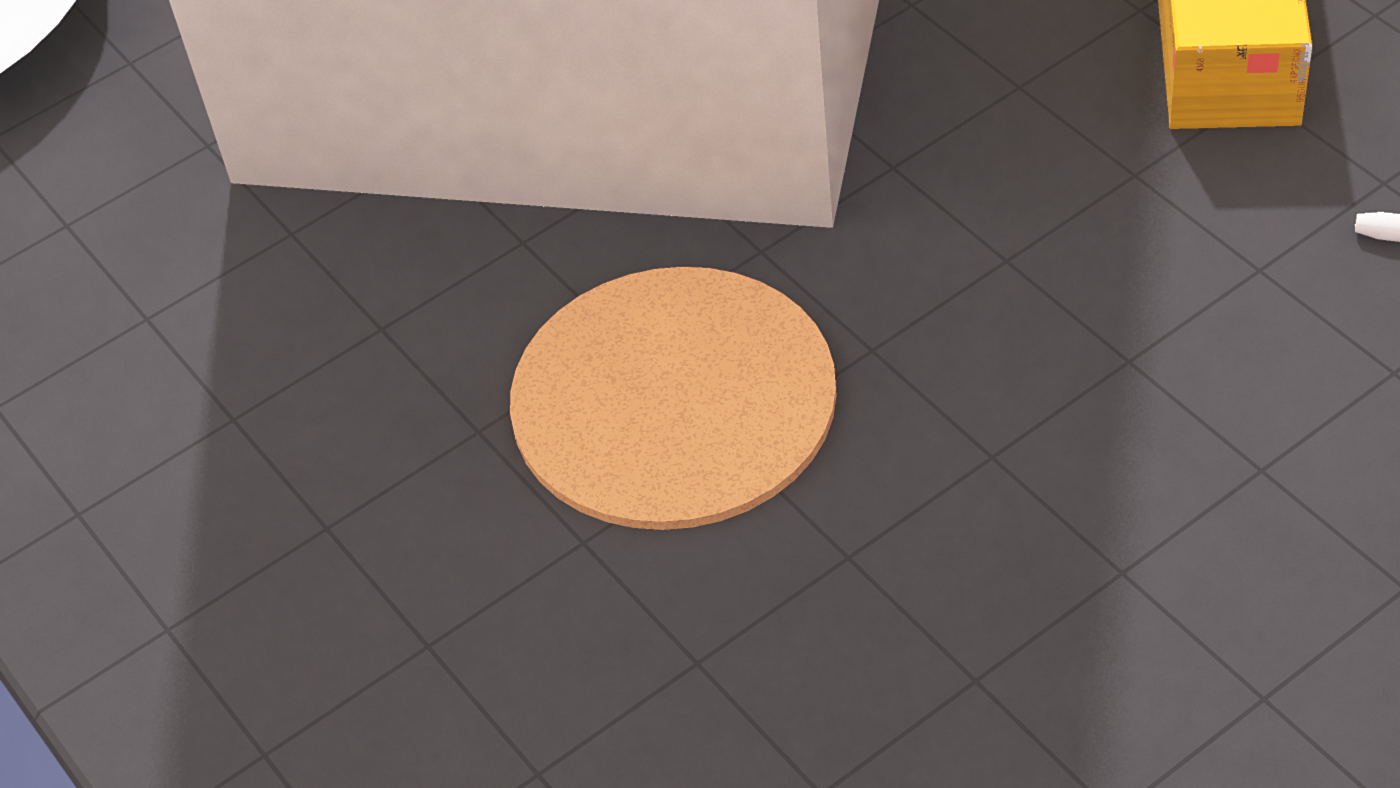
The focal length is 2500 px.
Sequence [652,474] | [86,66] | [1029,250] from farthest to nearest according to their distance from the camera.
1. [86,66]
2. [1029,250]
3. [652,474]

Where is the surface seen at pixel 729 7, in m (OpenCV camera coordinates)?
(0.008, -0.111, 0.719)

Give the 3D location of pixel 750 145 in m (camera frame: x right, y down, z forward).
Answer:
(0.015, -0.076, 0.762)

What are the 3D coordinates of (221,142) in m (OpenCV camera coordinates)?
(-0.154, -0.081, 0.806)

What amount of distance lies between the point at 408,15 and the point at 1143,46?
0.806ft

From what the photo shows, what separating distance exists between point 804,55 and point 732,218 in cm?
7.8

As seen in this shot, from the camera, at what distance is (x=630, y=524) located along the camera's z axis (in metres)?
0.717

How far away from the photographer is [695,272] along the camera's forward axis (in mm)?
772

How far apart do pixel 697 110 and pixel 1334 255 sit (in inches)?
7.81

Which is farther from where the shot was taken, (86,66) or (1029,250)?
(86,66)

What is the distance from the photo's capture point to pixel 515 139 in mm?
779

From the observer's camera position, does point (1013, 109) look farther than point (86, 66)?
No

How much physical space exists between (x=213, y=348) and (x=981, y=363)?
23.7 cm

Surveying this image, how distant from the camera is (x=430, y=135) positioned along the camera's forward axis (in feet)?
2.576

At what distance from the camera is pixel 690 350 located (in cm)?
75.3

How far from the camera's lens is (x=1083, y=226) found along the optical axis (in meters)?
0.775

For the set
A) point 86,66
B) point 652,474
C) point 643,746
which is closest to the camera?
point 643,746

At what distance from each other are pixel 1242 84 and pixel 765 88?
15.5 centimetres

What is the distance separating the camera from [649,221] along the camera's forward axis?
2.603 feet

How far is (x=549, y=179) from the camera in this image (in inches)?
31.15

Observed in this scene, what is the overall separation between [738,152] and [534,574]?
14.9 cm

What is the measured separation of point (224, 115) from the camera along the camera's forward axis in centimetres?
79.6
